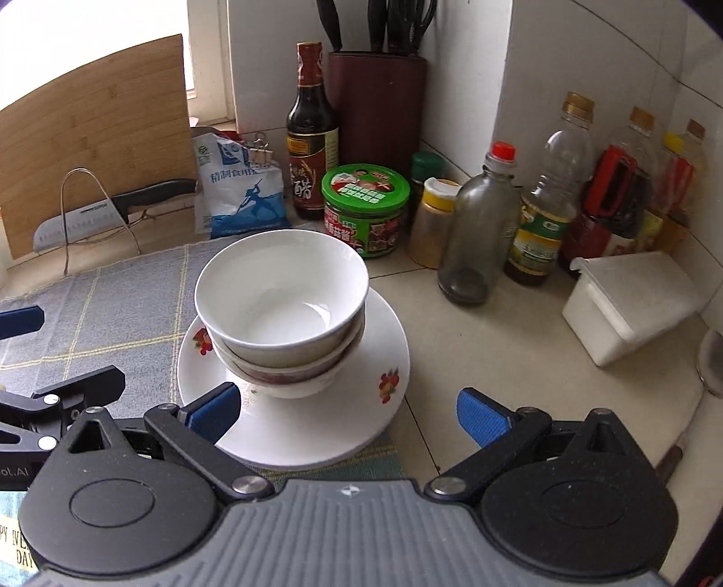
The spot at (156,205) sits 39.6 cm from the camera.
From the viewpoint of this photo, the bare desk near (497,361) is 28.4 cm away.
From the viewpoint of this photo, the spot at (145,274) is 37.4 cm away.
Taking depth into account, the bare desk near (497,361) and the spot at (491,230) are 11.8 cm apart.
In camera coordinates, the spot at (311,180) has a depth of 40.6 cm.
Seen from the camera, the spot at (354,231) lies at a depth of 36.2 cm.
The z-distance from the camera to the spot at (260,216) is 41.3 cm.
